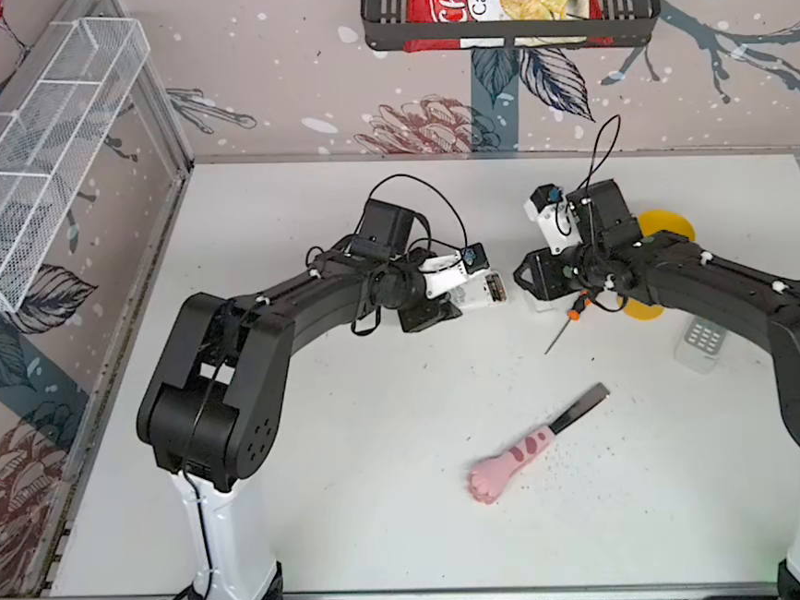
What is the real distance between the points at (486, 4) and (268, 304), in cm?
51.8
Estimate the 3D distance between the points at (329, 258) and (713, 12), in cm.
72.3
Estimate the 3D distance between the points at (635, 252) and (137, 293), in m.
0.828
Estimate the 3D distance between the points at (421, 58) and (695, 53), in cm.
46.1
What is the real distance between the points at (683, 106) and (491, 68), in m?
0.358
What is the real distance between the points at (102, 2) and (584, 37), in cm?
70.4
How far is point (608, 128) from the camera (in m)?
0.774
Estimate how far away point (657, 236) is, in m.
0.751
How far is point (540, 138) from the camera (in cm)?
125.3
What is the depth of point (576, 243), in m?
0.883
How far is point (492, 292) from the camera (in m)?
0.987
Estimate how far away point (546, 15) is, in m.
0.897
